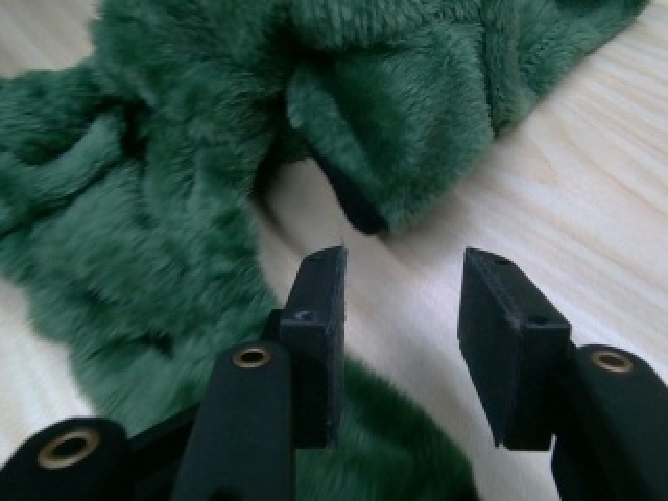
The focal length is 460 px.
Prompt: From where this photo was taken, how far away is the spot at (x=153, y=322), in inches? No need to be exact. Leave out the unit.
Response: 4

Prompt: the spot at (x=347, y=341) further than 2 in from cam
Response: Yes

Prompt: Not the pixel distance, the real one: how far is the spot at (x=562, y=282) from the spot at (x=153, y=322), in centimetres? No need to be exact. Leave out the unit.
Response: 11

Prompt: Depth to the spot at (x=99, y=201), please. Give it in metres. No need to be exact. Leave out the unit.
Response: 0.14

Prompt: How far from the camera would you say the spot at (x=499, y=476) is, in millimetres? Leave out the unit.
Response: 111

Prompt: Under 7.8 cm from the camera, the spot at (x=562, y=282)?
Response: No

